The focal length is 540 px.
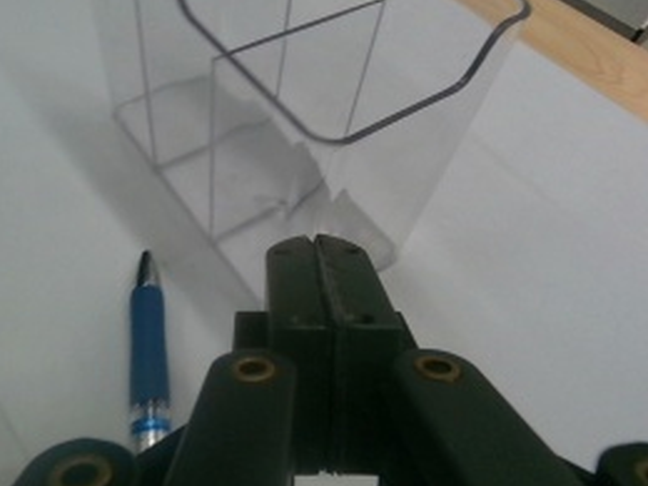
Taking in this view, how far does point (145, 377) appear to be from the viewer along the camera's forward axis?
154 millimetres

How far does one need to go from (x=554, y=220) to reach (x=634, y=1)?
1.484m

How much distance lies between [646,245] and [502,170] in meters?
0.063

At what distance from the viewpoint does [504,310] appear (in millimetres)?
203

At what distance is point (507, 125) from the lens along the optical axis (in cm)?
26.4

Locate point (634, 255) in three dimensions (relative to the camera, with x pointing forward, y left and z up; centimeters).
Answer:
(23.0, -12.2, -0.5)

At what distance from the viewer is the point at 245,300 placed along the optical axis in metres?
0.186

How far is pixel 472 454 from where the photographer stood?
5.7cm

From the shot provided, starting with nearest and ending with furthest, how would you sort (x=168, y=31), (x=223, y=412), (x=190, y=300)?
(x=223, y=412)
(x=168, y=31)
(x=190, y=300)

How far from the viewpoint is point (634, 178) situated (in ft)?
0.843

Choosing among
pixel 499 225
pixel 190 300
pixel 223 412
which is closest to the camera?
pixel 223 412

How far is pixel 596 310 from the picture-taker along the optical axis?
21.0 cm

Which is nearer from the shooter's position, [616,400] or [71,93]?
[616,400]

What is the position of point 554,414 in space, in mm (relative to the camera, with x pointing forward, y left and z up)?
(183, -74, -56)

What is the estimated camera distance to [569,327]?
0.204 meters

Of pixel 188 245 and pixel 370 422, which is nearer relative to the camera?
pixel 370 422

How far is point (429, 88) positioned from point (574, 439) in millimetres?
119

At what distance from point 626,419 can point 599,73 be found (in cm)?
22.7

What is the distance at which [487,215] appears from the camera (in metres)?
0.228

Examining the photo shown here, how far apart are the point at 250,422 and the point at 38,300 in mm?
142

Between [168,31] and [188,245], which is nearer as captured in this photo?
[168,31]

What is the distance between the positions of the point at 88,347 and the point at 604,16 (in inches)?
65.23

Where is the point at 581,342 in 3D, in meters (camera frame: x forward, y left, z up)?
(0.201, -0.090, -0.035)
